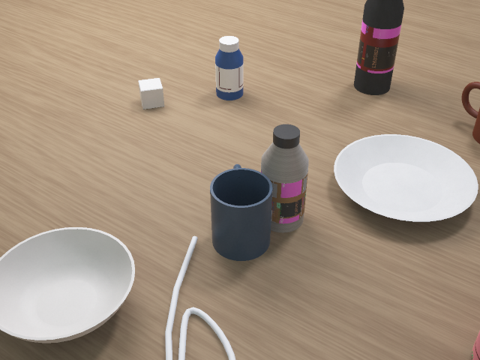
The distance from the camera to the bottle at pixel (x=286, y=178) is sixty-seven centimetres.
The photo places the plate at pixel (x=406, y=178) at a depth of eighty centimetres.
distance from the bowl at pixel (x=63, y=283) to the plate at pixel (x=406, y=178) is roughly forty-six centimetres
